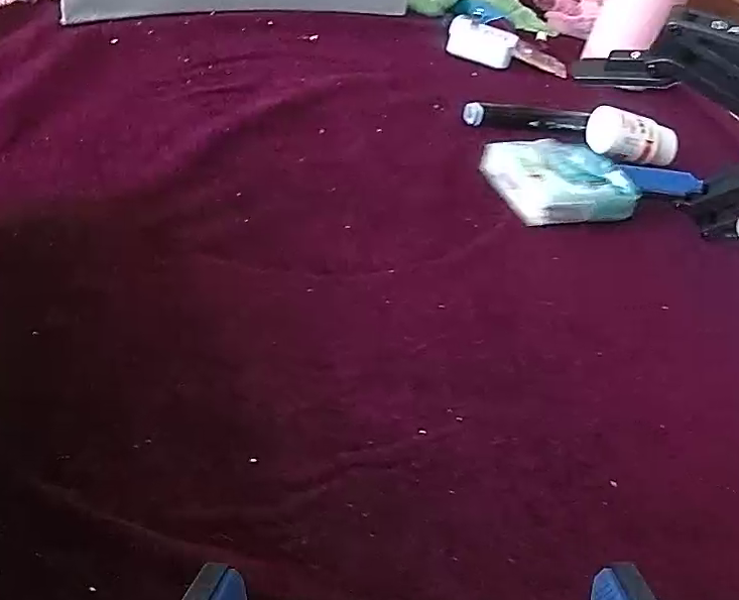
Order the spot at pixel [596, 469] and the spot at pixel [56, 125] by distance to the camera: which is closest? spot at pixel [596, 469]
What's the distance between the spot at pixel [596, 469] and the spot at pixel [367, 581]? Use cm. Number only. 9.3
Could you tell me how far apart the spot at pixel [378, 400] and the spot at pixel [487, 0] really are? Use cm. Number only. 49.5
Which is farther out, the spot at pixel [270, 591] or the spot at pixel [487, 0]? spot at pixel [487, 0]
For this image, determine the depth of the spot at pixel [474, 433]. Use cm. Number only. 20.4
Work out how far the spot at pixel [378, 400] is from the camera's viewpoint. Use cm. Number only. 20.6
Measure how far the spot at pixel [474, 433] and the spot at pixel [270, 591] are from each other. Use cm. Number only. 8.8
